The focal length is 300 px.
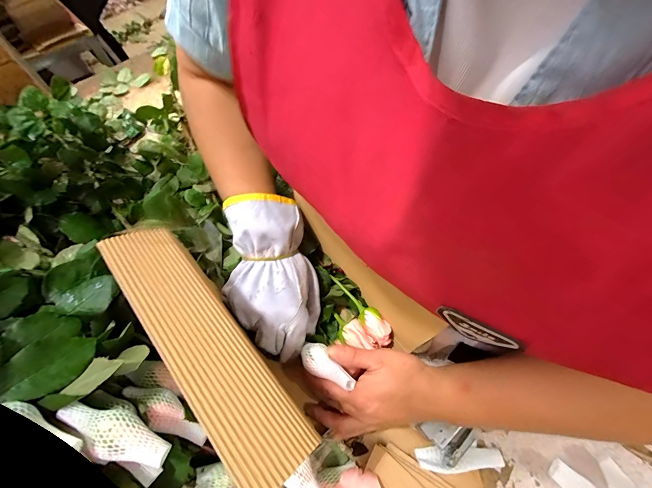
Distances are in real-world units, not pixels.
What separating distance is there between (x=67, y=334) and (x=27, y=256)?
15.1cm

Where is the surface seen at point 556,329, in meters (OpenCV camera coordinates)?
(0.110, 0.041, 0.141)

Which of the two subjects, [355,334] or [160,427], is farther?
[355,334]

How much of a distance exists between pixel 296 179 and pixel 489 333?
0.15 m

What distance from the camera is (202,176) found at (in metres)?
0.41

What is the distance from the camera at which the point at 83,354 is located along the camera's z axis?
0.24 m

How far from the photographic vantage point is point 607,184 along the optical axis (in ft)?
0.31

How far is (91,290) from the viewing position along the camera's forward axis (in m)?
0.27

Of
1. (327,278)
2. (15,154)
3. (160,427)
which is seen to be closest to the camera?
(160,427)

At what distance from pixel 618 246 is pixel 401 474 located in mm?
314

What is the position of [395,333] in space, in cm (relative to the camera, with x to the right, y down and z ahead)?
(8.4, 10.9, 35.8)

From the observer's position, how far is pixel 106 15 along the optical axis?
1870 mm

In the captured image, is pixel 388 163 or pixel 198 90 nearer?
pixel 388 163

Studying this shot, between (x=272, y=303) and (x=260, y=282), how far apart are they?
26 mm

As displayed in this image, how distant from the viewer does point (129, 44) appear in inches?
79.93

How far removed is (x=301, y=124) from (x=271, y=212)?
16.3 cm

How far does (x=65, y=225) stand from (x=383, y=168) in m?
0.42

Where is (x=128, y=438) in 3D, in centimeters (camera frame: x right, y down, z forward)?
(-14.0, 13.9, 21.1)

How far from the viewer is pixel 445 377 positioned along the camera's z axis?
0.883ft

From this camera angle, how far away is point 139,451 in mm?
209

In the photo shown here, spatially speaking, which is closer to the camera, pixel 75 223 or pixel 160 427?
pixel 160 427

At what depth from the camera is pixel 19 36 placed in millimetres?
782

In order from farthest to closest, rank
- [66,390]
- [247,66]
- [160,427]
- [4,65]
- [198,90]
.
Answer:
[4,65], [198,90], [160,427], [66,390], [247,66]
